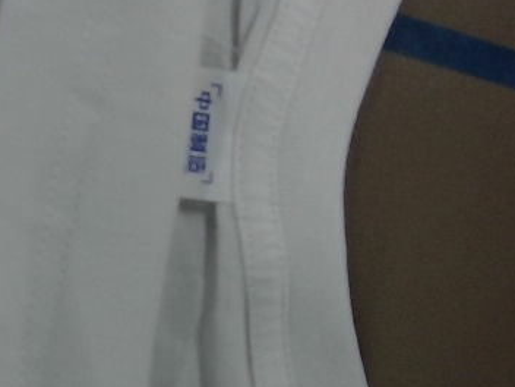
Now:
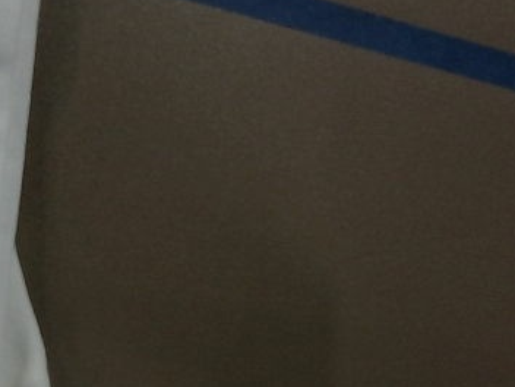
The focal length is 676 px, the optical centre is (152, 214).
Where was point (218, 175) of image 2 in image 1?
out of view
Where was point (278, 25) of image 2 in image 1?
out of view
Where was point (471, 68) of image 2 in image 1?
out of view
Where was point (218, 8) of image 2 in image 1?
out of view
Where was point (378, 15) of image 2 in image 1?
out of view
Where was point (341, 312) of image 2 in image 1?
out of view
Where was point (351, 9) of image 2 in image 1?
out of view
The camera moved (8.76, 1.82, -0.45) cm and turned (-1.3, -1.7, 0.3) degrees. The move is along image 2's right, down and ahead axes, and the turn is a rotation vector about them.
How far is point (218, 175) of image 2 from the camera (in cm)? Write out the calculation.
In image 1: out of view, so can't triangulate
Depth ≈ 17.5 cm
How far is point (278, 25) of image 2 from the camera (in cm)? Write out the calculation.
In image 1: out of view, so can't triangulate
Depth ≈ 17.8 cm
